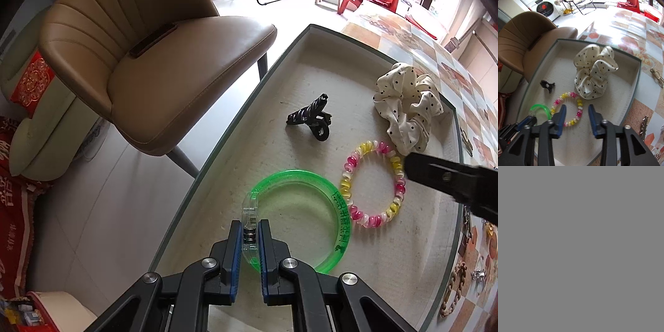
Prompt: I'm trying to tell which is farther from the camera, the spot at column 522, row 48 or the spot at column 628, row 121.
[A] the spot at column 522, row 48
[B] the spot at column 628, row 121
Response: A

Prompt: In terms of distance to the camera, which is greater: the shallow tray at pixel column 637, row 81 or the spot at column 541, row 106?
[A] the shallow tray at pixel column 637, row 81
[B] the spot at column 541, row 106
Response: B

Prompt: How far away does the spot at column 627, row 113 sit from the point where this was shot?
[A] 0.09 m
[B] 0.06 m
[C] 0.03 m
[D] 0.04 m
Response: A

Prompt: Estimate how far from the lens the spot at column 600, row 57 is.
[A] 0.12 m
[B] 0.07 m
Response: A

Prompt: Along the viewing direction, how far away is the spot at column 588, row 54?
[A] 0.42 m
[B] 0.07 m
[C] 0.12 m
[D] 0.23 m
Response: C

Prompt: Determine whether the spot at column 595, row 150 is positioned at a distance of less than 0.05 m from the camera.
[A] Yes
[B] No
Response: B

